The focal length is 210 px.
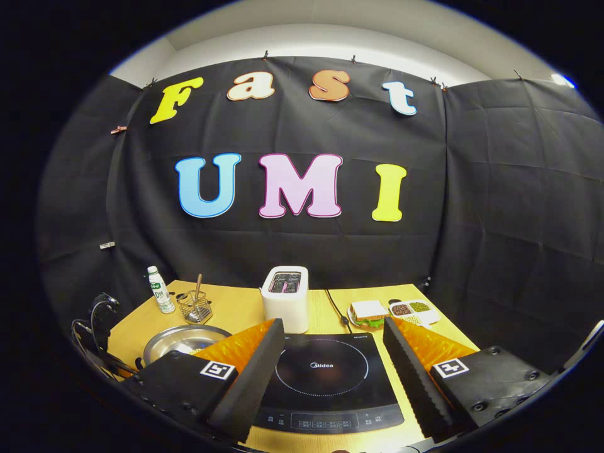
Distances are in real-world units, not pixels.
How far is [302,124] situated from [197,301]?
2.959ft

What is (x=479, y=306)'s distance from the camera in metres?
0.64

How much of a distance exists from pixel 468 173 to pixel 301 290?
1.02 meters

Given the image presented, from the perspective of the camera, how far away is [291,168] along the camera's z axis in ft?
2.79

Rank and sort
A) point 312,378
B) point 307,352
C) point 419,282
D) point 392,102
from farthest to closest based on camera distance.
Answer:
1. point 419,282
2. point 392,102
3. point 307,352
4. point 312,378

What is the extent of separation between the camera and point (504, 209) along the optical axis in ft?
1.83

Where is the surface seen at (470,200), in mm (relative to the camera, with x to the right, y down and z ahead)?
(838, -161, 744)

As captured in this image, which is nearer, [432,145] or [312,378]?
[312,378]

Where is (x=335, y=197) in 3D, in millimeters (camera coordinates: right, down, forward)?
(145, -148, 881)

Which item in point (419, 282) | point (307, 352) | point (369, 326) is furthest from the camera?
point (419, 282)

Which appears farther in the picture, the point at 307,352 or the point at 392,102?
the point at 392,102

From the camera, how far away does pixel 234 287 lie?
82.6 centimetres

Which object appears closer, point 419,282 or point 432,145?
point 432,145

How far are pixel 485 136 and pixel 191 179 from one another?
1.49 m

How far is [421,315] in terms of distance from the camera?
20.15 inches

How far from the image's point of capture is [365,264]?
0.94m

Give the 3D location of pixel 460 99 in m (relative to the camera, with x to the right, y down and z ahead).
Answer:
(0.902, -0.906, 0.678)

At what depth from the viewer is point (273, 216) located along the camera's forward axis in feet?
2.91

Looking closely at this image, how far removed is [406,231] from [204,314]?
0.99m

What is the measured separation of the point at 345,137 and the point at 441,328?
37.50 inches

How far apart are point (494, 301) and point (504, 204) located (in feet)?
1.76

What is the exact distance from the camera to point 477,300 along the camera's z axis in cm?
65.7

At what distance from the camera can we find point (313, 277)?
942 mm
